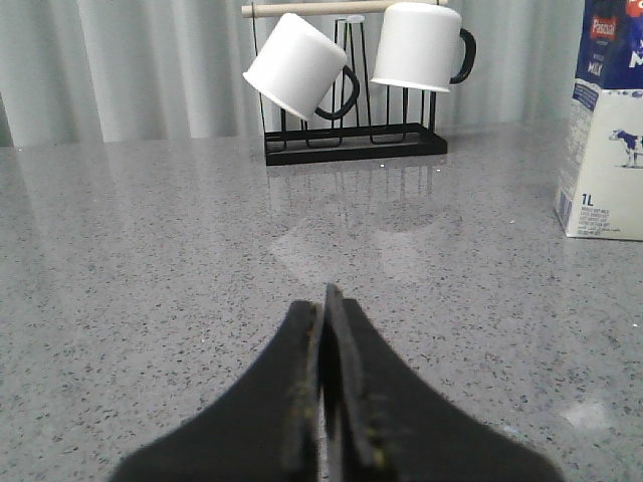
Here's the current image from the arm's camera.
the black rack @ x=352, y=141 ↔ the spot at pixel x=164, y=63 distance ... 310 millimeters
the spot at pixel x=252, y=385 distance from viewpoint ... 77 millimeters
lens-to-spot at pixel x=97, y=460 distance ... 200 millimeters
